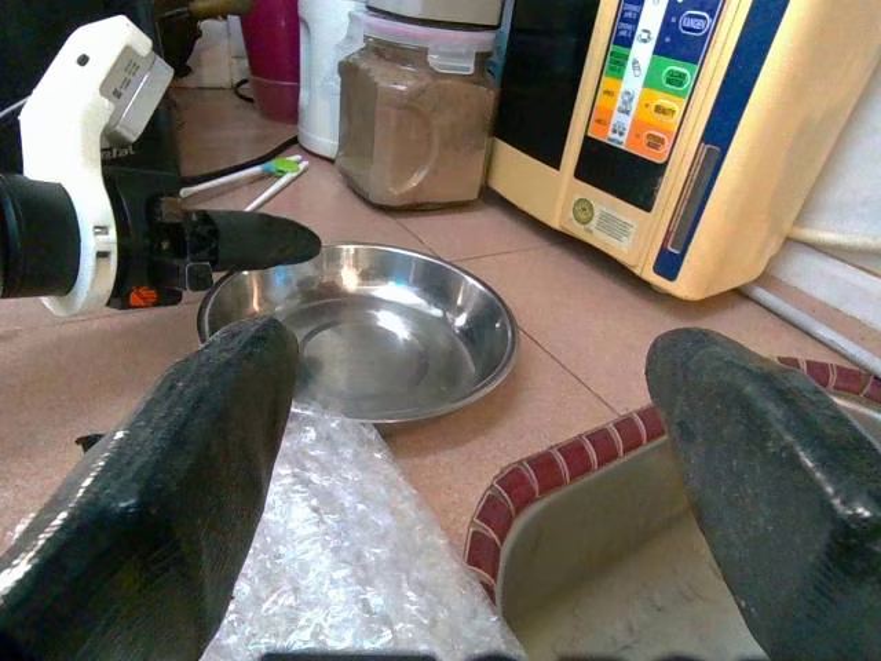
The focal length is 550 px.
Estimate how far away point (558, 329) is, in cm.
35.6
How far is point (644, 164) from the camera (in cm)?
36.0
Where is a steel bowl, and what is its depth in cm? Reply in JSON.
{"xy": [405, 338], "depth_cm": 32.6}
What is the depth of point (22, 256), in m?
0.20
